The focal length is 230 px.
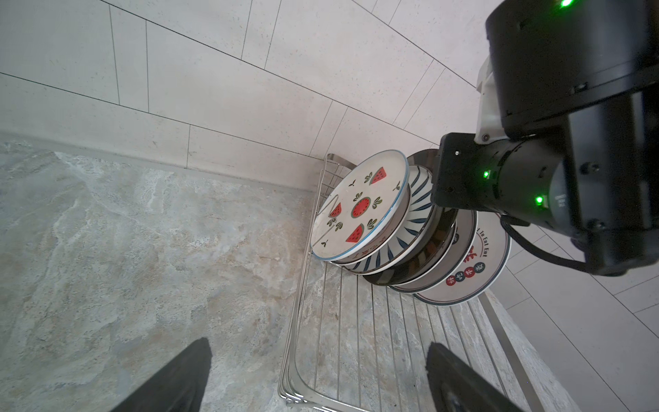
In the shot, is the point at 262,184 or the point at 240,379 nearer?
the point at 240,379

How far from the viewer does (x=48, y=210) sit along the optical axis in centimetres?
28.3

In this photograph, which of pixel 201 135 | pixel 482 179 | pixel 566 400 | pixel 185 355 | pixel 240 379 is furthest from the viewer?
pixel 566 400

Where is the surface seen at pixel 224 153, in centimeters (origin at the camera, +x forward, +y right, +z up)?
(46.2, -18.9, 12.4)

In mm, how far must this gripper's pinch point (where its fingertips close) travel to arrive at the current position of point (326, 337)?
261

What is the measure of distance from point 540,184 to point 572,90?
4.2 centimetres

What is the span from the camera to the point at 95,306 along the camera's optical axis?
24.2cm

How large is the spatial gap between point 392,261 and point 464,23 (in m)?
0.426

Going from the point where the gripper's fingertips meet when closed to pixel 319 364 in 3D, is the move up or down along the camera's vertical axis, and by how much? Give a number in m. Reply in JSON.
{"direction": "down", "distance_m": 0.127}

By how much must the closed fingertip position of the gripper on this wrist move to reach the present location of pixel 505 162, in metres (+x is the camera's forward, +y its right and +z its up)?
(0.062, 0.128, 0.087)

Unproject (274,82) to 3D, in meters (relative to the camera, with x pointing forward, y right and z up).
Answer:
(0.399, -0.078, 0.222)

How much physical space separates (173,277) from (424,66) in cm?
54.7

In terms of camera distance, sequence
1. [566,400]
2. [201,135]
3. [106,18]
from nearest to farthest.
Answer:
1. [106,18]
2. [201,135]
3. [566,400]

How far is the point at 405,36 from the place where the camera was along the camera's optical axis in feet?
1.324

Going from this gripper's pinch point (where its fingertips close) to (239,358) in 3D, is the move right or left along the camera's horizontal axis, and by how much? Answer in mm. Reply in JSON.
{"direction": "left", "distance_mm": 90}

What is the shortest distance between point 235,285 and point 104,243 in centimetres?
16.5

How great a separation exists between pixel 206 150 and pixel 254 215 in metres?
0.156

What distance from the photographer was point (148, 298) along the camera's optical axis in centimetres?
26.8

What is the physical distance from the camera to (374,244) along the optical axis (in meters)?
0.325

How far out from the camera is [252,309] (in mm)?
310

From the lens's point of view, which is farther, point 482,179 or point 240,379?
point 240,379

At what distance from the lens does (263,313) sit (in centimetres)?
31.3

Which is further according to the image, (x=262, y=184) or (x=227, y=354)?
(x=262, y=184)

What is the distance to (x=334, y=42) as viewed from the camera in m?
0.382

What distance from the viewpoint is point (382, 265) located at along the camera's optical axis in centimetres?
33.5

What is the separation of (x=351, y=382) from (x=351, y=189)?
286mm

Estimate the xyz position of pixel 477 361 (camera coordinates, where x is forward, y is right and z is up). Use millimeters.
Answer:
(430, 298, -249)
